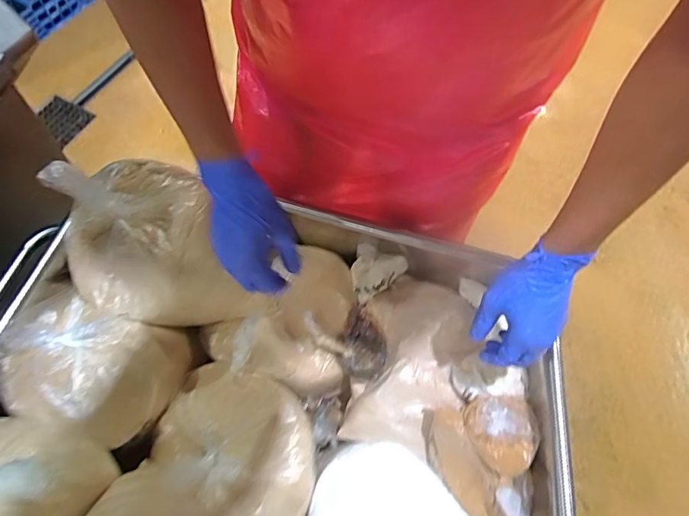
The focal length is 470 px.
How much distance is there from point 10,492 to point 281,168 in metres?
0.488

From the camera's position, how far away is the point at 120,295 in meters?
0.645

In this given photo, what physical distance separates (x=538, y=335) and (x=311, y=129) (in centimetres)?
34.6

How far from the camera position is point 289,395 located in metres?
0.664

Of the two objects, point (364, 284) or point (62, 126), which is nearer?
point (364, 284)

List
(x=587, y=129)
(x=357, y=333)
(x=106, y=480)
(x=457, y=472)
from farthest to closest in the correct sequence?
(x=587, y=129), (x=357, y=333), (x=457, y=472), (x=106, y=480)

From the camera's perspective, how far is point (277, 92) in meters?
0.530

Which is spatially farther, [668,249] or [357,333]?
[668,249]

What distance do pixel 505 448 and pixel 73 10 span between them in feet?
7.741

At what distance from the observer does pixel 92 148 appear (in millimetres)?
1606

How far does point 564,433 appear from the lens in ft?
1.822

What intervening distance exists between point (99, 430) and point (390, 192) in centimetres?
48.6

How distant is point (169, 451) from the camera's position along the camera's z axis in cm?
60.6

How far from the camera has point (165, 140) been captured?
62.56 inches

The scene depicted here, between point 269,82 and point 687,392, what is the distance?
1455mm

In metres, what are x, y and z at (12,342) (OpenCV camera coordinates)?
(-0.430, 0.110, 0.587)

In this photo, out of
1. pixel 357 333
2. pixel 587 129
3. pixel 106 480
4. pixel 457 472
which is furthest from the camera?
pixel 587 129

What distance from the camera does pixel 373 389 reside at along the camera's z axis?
693mm

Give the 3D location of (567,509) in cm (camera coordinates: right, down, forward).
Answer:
(23.3, 26.5, 52.5)

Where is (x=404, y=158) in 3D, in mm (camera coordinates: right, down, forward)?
(71, -122, 573)

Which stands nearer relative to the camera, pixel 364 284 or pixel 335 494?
pixel 335 494

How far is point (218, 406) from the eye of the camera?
654mm
